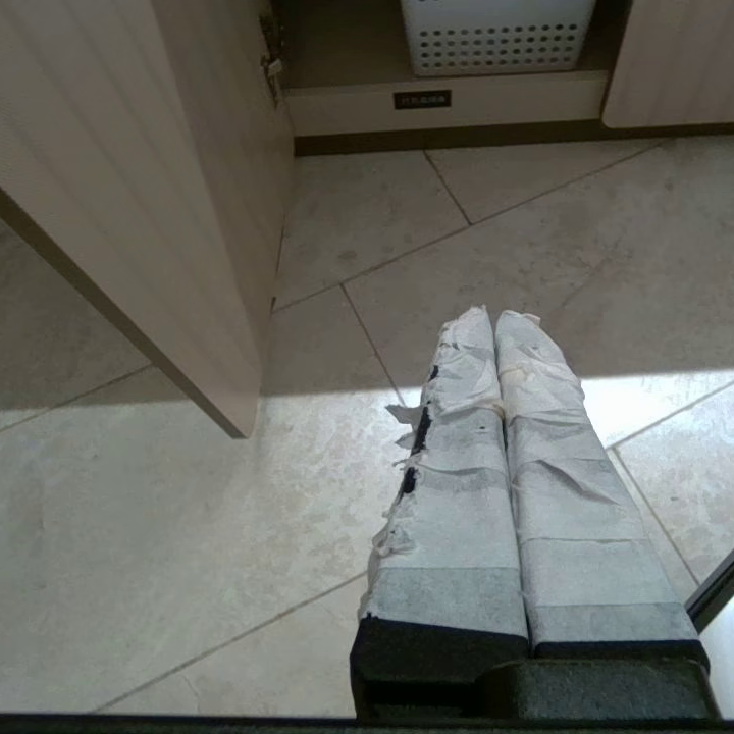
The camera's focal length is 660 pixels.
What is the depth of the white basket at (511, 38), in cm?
81.0
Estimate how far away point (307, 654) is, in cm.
65.5
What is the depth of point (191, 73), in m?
0.53
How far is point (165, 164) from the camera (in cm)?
48.1
